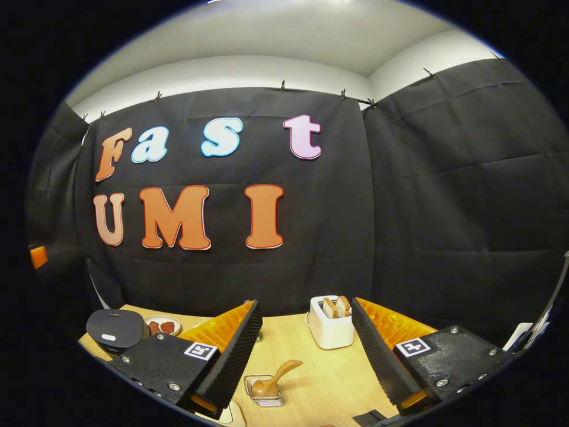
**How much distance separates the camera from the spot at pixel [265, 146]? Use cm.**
83.1 cm.

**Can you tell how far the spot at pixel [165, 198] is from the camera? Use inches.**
29.3 in.

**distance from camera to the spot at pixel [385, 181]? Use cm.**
84.9 cm.

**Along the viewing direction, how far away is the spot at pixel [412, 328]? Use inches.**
2.9 in.

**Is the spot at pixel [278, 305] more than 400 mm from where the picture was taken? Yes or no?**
Yes.

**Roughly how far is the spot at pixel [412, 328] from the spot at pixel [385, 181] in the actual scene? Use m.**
0.926 m.

